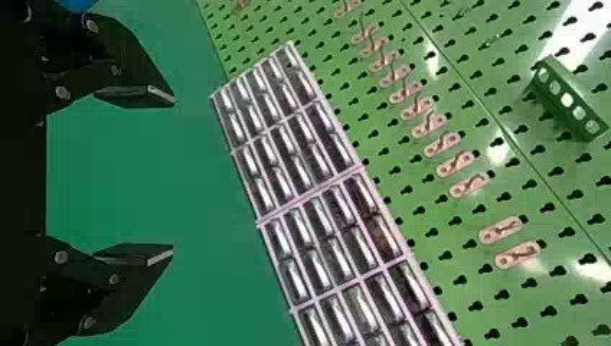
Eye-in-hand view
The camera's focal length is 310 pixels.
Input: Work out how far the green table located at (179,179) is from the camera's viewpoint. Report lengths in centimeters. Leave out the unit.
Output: 46.0
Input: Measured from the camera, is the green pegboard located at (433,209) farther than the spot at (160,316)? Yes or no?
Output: Yes.
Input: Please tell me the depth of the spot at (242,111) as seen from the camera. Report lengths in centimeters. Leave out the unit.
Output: 65.9
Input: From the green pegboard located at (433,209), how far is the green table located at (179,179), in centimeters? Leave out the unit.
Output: 47.9
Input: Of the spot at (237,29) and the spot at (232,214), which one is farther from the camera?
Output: spot at (237,29)
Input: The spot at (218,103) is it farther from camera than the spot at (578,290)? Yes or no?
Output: Yes.
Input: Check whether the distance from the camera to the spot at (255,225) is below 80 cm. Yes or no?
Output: Yes.
